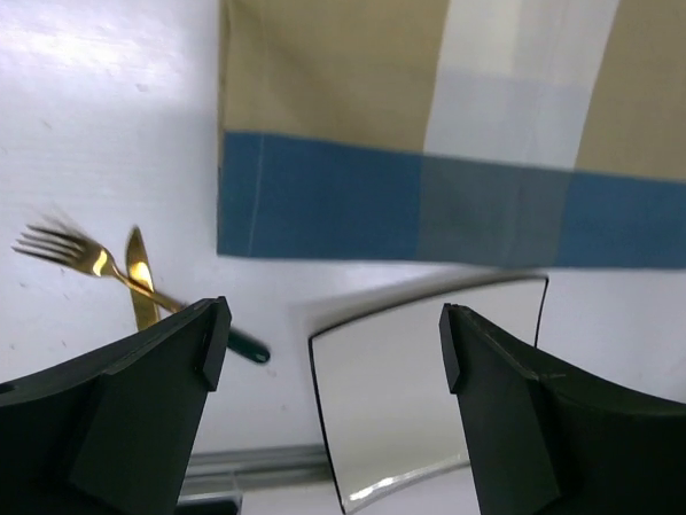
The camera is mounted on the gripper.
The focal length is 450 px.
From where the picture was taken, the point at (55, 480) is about 0.069 m away.
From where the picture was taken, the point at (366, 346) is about 0.388 m away.
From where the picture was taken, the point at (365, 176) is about 0.326 m away.
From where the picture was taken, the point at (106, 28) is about 0.259 m away.
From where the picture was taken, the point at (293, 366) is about 0.383 m away.
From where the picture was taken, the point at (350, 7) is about 0.285 m away.
